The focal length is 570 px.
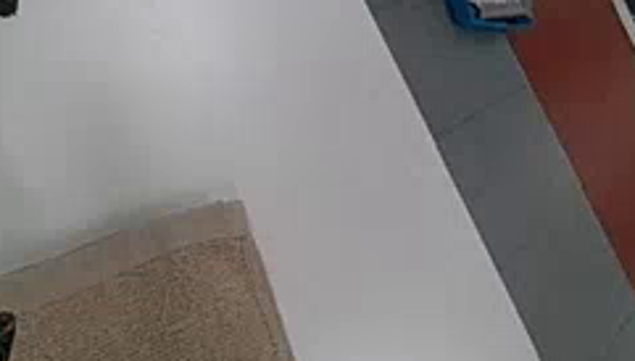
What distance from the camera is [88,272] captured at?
0.236 m

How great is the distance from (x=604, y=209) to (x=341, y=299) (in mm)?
2008

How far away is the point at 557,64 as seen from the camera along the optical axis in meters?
2.155

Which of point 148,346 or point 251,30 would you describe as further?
point 251,30

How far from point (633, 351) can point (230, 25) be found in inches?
80.69

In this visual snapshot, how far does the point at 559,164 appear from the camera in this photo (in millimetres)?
1992

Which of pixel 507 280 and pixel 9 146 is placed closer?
pixel 9 146

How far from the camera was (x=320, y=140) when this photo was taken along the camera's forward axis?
1.098ft

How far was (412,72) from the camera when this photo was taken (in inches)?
65.91

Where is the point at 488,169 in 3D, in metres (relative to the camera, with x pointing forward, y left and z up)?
(1.762, -0.497, 0.033)

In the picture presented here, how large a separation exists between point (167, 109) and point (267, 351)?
0.424 feet

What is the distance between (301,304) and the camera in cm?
30.1

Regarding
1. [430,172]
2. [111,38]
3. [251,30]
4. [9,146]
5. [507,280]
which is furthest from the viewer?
[507,280]

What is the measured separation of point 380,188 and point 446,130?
139.0cm

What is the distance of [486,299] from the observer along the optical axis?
385 mm

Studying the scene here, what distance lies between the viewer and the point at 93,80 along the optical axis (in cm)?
26.0

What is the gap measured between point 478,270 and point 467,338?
0.150 feet

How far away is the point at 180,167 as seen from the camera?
27.7 centimetres

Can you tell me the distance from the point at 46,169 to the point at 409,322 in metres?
0.218

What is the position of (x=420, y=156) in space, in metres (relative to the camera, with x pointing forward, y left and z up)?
(0.381, -0.065, 0.016)

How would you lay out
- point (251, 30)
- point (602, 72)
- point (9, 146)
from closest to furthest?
point (9, 146), point (251, 30), point (602, 72)

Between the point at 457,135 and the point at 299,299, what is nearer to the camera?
the point at 299,299

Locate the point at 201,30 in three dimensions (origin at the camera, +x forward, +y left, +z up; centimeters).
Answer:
(30.4, 6.4, 8.2)
